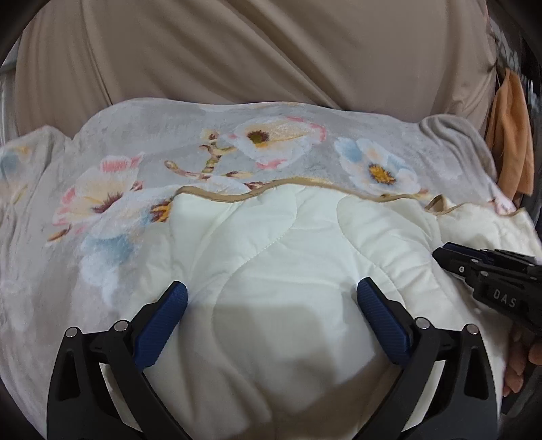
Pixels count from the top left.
How far away from the viewer does the beige cloth backdrop located at (271,51) sit?

approximately 35.2 cm

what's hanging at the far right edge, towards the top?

An orange-brown cloth

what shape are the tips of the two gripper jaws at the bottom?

They're rounded at the ends.

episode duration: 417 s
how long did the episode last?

417 s

Along the camera's optical axis, how much farther is the grey floral blanket located at (169,142) than the cream quilted garment located at (271,257)?

approximately 21.4 cm

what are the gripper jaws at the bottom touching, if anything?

Looks like the white padded fabric

Report the depth value at the spot at (377,371).

approximately 7.2 cm

Which has the larger distance to the camera, the spot at (218,162) or the spot at (275,267)?

the spot at (218,162)

